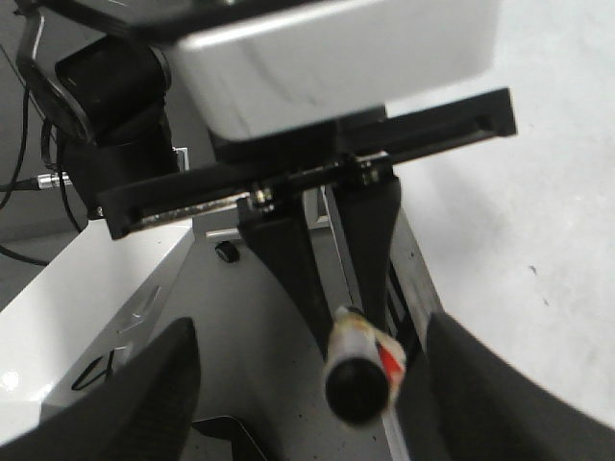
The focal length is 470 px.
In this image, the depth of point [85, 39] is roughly 34.9cm.
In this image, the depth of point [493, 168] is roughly 27.8cm.
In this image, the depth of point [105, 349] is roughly 47.7cm.
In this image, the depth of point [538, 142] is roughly 26.2cm.
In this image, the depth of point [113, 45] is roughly 35.8cm.
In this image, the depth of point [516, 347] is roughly 23.7cm.
